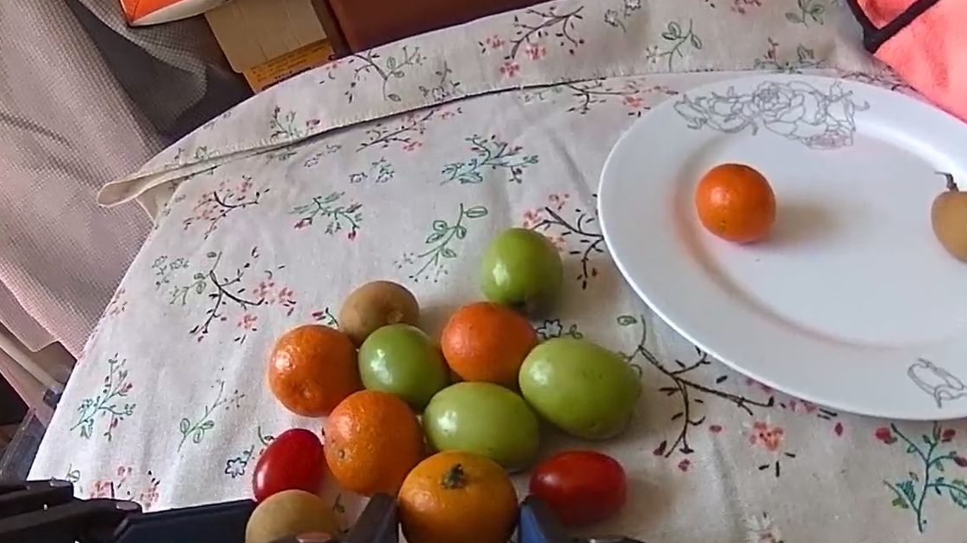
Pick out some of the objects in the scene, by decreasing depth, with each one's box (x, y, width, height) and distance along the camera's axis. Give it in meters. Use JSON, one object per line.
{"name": "green fruit", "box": [480, 228, 83, 87], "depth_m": 0.216}
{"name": "green fruit", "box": [358, 324, 91, 86], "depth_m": 0.206}
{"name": "red cherry tomato", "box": [252, 429, 74, 73], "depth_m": 0.205}
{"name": "green fruit", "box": [424, 382, 116, 90], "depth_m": 0.182}
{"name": "green fruit", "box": [519, 336, 122, 105], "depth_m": 0.179}
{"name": "red cherry tomato", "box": [530, 450, 98, 78], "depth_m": 0.168}

